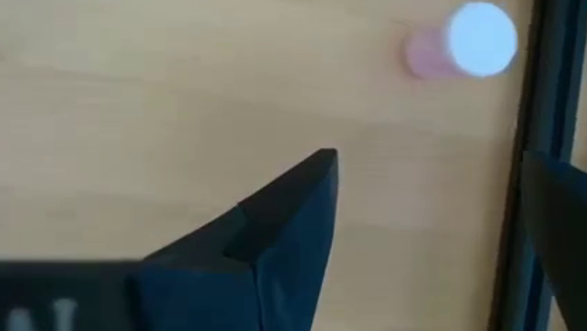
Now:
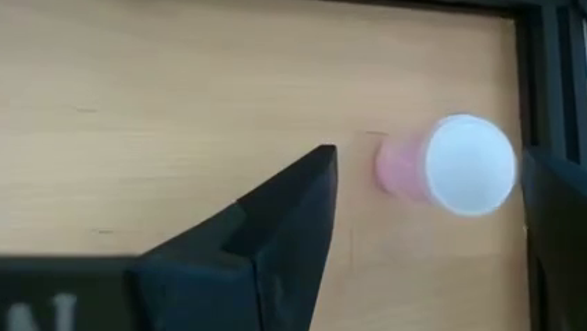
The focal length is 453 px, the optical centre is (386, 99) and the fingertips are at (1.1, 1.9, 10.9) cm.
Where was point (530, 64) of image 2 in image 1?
out of view
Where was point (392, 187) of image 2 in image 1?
[416, 71]
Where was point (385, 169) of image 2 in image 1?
[411, 57]
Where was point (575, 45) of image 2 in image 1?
out of view
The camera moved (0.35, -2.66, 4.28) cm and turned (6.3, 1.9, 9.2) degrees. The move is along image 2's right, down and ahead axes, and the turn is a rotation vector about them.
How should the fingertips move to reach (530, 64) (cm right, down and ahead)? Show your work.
In image 1: out of view, so can't triangulate
Depth ≈ 20.3 cm
Right of the camera = (x - centre x) · depth / focal length = (530 - 386) · 20.3 / 453 = 6.5 cm
Down from the camera = (y - centre y) · depth / focal length = (64 - 99) · 20.3 / 453 = -1.6 cm
From the fingertips = (right, down, depth) - fingertips = (6.5, -1.6, 20.3) - (1.1, 1.9, 10.9) = (5.4, -3.5, 9.4) cm
Between the fingers? no
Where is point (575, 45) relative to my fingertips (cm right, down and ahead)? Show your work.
In image 1: out of view, so can't triangulate
Depth ≈ 19.1 cm
Right of the camera = (x - centre x) · depth / focal length = (575 - 386) · 19.1 / 453 = 8.0 cm
Down from the camera = (y - centre y) · depth / focal length = (45 - 99) · 19.1 / 453 = -2.3 cm
From the fingertips = (right, down, depth) - fingertips = (8.0, -2.3, 19.1) - (1.1, 1.9, 10.9) = (6.9, -4.2, 8.2) cm
Between the fingers? no
